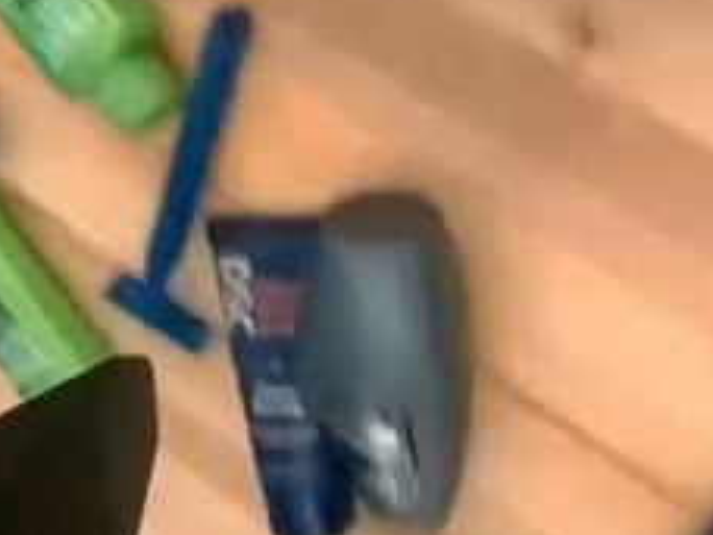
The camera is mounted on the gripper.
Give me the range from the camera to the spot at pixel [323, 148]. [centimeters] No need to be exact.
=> 29
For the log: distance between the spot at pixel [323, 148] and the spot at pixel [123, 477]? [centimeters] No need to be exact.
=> 20
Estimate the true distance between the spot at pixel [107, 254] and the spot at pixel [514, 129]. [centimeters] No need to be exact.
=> 16
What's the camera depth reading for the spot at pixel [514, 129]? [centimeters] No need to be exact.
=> 26
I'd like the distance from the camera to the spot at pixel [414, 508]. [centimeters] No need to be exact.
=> 30
